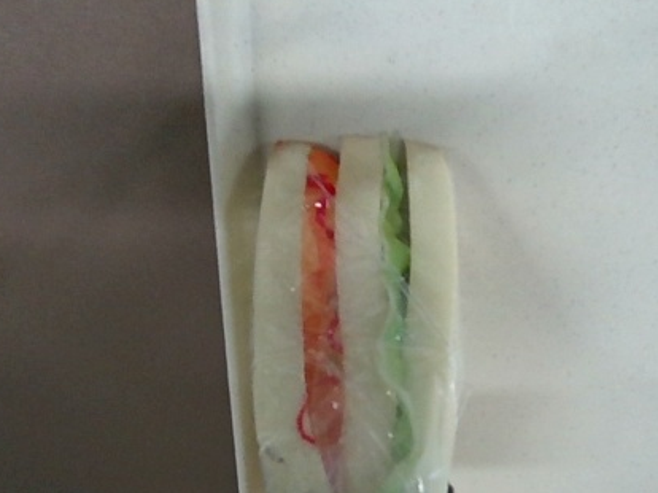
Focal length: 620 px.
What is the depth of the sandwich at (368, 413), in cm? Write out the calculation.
Physical size ≈ 4.3 cm
Endpoints: (253, 413), (456, 413)
Size in the image = 456 − 253 = 203 px
Distance from the camera = focal length × physical size / size in the image = 620 × 4.3 / 203 = 13.1 cm
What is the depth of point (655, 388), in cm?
20.1
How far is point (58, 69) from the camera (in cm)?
17.2
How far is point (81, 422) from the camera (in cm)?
22.0
